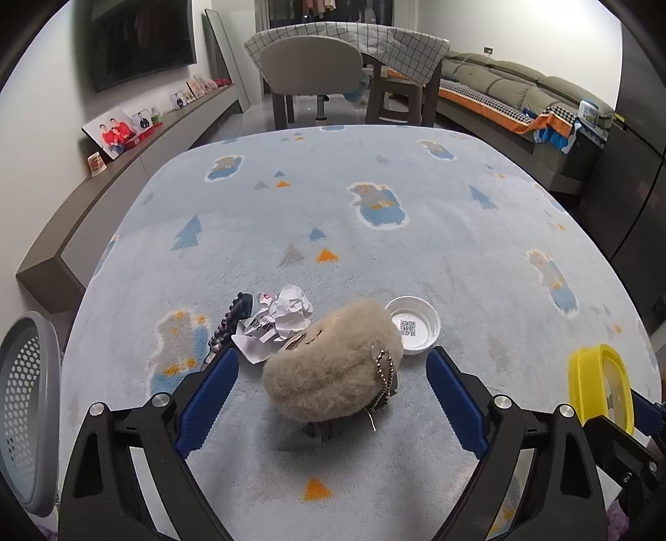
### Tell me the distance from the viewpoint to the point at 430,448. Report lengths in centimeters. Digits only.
11.7

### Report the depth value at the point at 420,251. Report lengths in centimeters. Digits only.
21.9

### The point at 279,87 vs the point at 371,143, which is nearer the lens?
point at 371,143

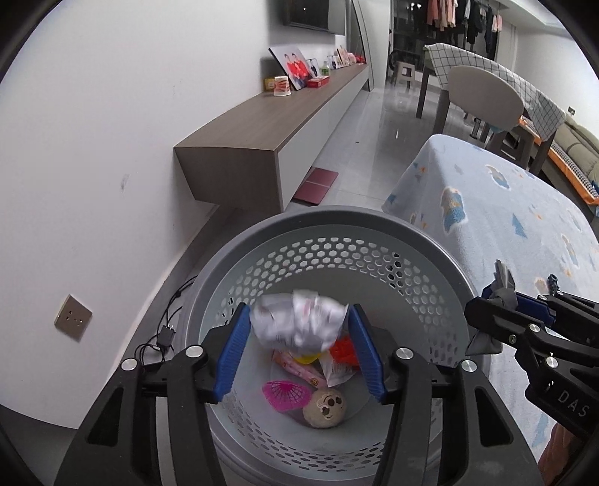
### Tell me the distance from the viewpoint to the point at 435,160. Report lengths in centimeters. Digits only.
35.7

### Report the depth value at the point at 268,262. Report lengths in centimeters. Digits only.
24.7

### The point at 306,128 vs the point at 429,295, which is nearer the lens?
point at 429,295

